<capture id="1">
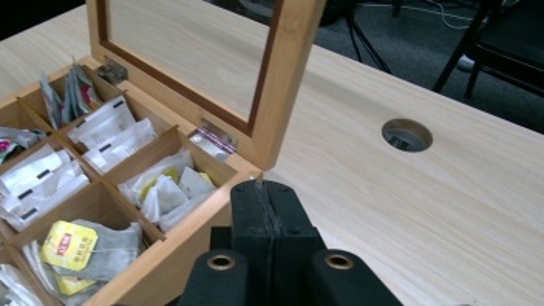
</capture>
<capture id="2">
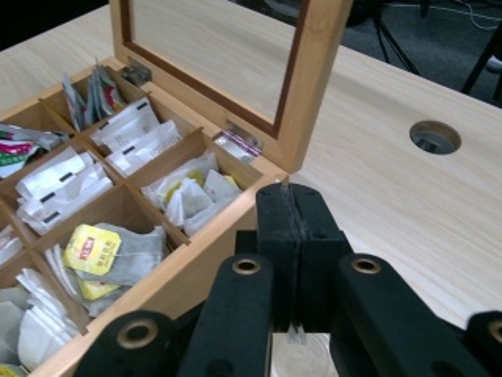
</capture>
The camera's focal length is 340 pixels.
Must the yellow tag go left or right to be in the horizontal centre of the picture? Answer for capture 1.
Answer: right
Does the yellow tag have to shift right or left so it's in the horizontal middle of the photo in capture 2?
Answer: right
